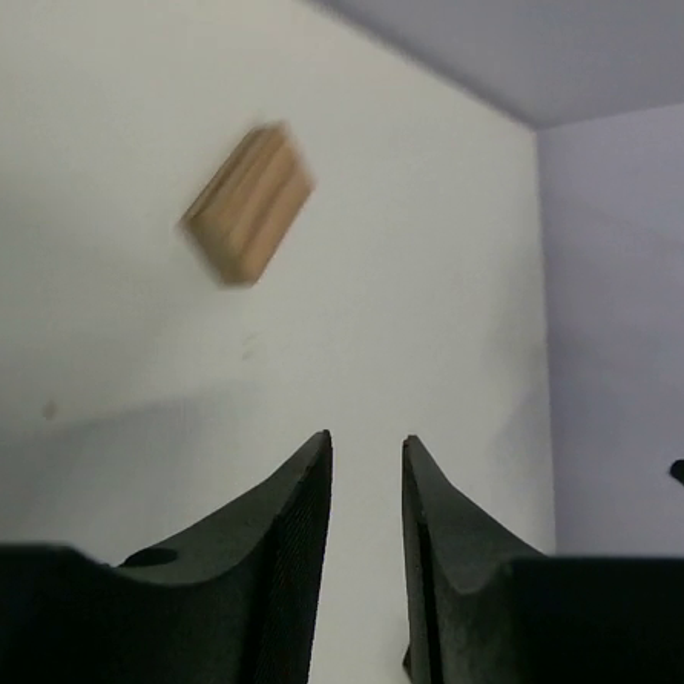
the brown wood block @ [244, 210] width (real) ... 3.9 centimeters
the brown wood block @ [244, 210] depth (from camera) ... 23.7 centimeters
